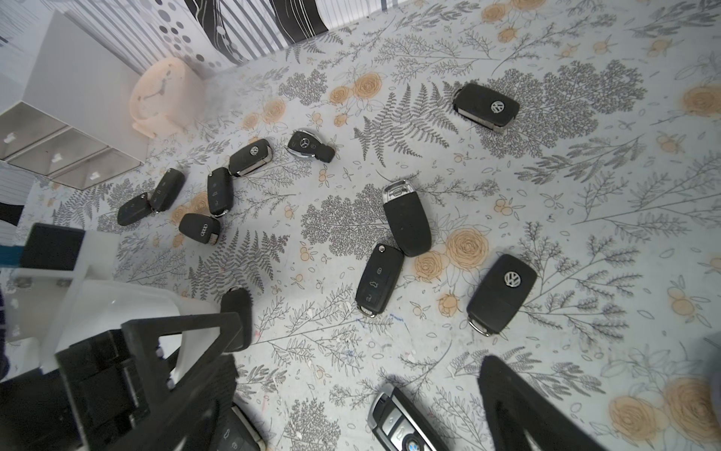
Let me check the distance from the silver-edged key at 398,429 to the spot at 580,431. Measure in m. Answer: roughly 0.192 m
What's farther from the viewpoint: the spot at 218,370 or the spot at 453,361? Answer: It's the spot at 453,361.
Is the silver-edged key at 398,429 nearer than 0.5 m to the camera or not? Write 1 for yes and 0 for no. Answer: 1
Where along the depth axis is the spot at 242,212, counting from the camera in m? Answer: Its depth is about 0.351 m.
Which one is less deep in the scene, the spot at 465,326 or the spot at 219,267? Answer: Going with the spot at 465,326.
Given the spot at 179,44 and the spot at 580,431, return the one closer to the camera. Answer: The spot at 580,431 is nearer the lens.
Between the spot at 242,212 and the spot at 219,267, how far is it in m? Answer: They're about 0.074 m apart.
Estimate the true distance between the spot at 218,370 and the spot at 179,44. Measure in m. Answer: They're about 0.557 m apart.
